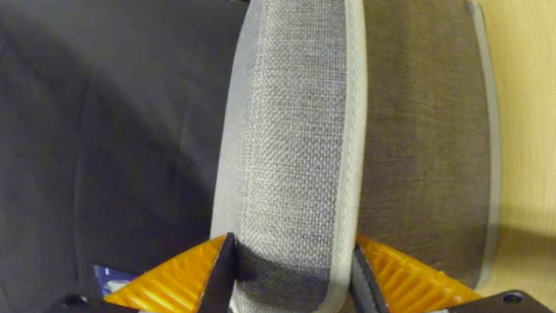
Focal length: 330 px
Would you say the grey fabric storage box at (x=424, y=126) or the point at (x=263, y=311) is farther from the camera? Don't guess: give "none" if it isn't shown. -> the grey fabric storage box at (x=424, y=126)
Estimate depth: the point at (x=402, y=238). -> 16.4 cm
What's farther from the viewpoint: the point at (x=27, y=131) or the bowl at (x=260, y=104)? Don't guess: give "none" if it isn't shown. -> none
